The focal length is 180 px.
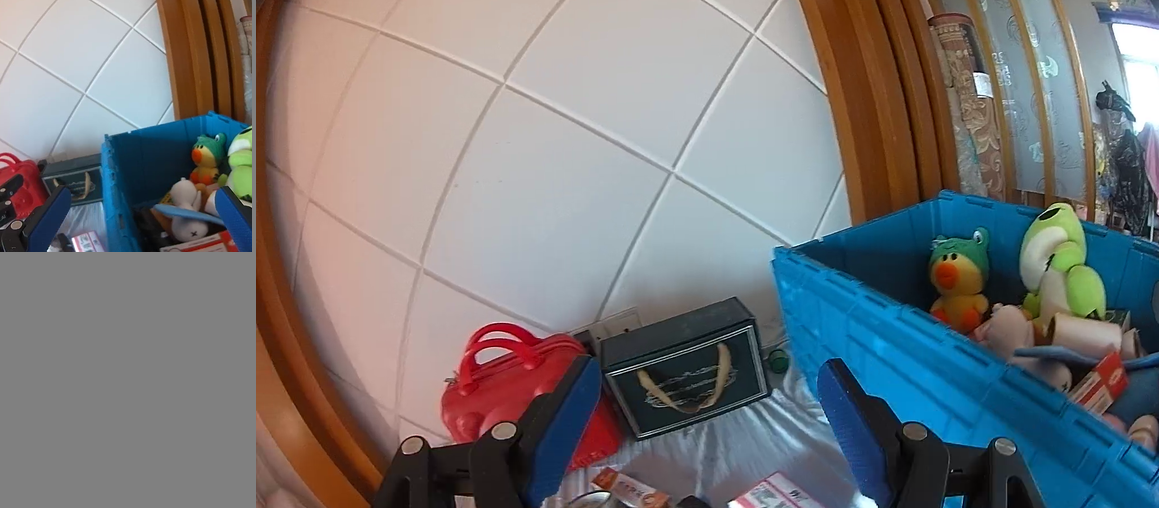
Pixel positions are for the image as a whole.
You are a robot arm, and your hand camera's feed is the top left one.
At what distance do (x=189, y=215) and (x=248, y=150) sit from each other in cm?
19.8

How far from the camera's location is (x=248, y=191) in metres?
0.237

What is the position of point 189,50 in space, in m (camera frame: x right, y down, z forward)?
(0.312, -0.390, 0.791)

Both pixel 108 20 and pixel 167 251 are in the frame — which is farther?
pixel 108 20

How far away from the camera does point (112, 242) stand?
0.615 feet

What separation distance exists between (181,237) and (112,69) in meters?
0.772

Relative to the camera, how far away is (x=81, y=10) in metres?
0.723

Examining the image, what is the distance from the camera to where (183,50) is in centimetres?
78.5

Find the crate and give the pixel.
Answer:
(124, 197)

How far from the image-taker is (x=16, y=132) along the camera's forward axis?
0.771 metres

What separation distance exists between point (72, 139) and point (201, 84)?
704mm

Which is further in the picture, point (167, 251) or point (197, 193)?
point (197, 193)

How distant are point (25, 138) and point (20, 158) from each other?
12.2 cm

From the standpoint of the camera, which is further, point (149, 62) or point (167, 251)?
point (149, 62)

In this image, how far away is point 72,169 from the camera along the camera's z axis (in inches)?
25.79

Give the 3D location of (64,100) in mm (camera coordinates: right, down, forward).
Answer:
(-295, -123, 809)

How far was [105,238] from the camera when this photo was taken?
0.500 m

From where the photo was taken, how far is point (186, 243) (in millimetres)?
210
